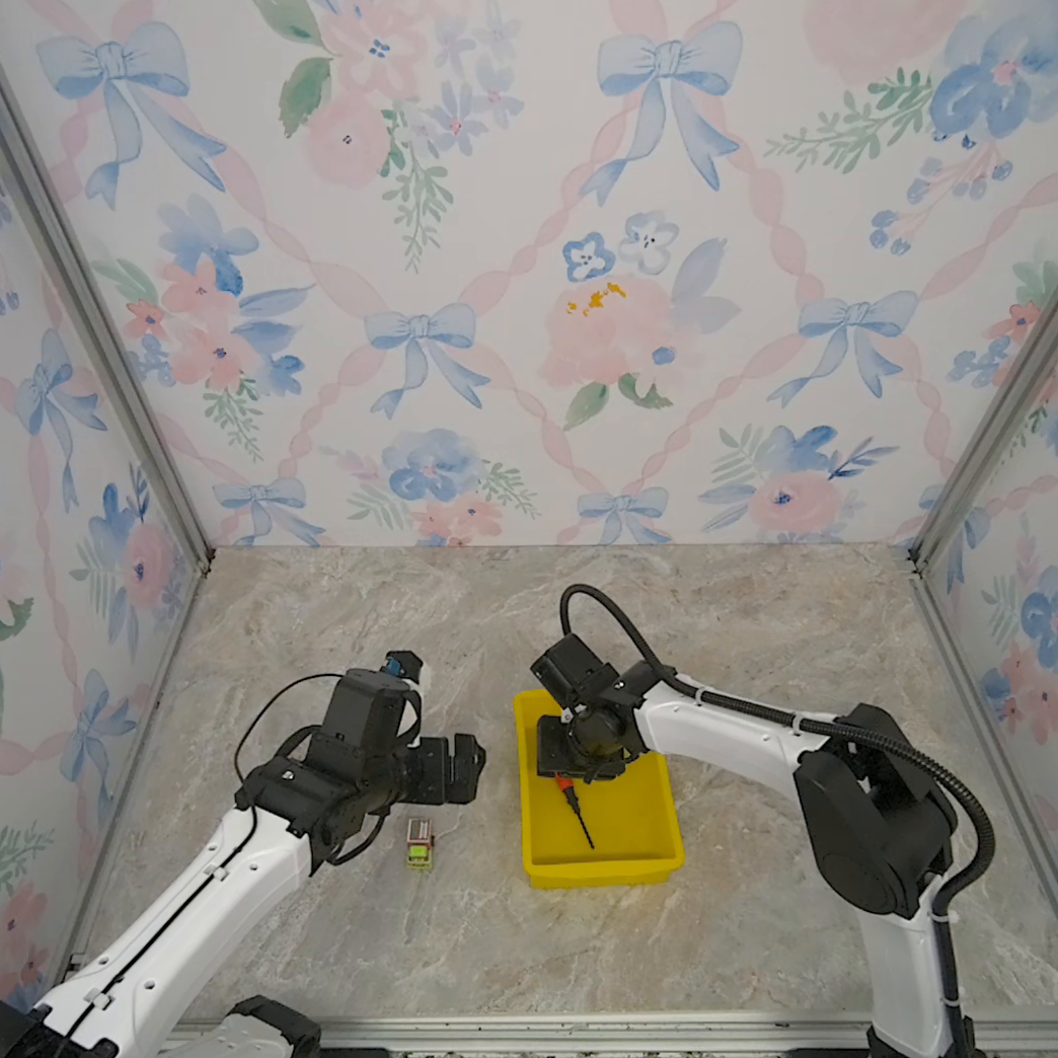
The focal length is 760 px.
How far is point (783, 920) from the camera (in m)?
0.865
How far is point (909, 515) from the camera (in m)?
1.209
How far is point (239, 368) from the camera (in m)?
1.013
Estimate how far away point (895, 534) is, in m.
1.243
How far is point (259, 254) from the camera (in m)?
0.897
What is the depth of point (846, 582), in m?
1.189
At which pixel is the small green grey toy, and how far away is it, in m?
(421, 836), 0.889 m
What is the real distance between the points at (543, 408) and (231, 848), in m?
0.751
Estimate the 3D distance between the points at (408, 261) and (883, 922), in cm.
84.8
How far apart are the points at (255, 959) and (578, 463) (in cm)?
78.2
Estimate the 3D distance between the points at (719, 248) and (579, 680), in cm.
54.7
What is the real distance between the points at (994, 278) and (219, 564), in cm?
114.6
